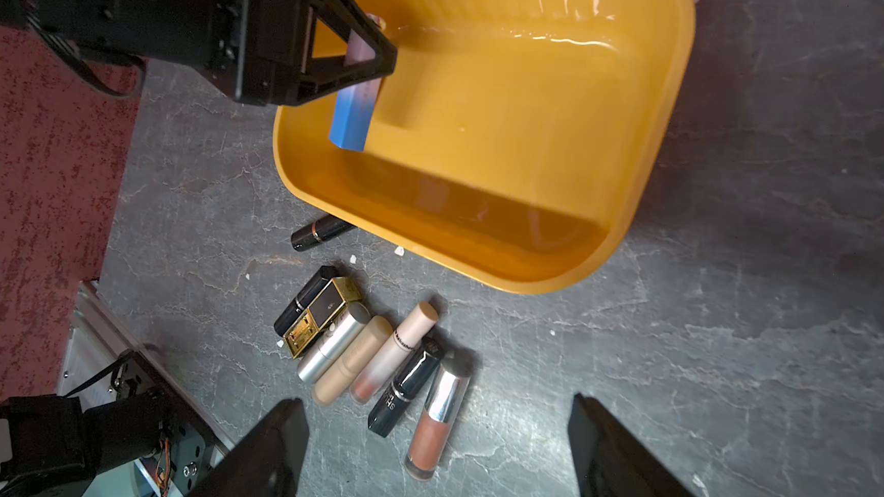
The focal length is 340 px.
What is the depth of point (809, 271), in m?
0.168
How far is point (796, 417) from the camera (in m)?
0.166
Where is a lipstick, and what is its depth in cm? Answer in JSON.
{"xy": [414, 375], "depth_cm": 24.4}
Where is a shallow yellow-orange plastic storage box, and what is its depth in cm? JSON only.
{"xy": [540, 32], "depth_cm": 23.0}
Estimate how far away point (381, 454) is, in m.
0.273
